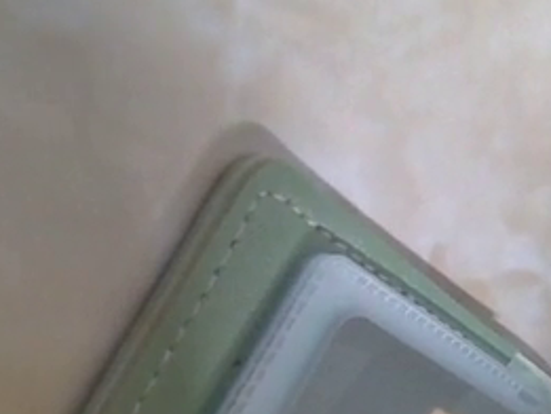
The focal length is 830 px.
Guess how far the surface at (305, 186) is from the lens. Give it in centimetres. 9.0
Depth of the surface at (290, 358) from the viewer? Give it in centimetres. 9.4
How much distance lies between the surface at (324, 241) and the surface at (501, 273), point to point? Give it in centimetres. 3.8
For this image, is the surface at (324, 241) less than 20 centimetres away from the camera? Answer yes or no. Yes.
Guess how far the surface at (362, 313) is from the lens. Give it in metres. 0.100
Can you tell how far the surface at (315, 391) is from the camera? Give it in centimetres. 9.8
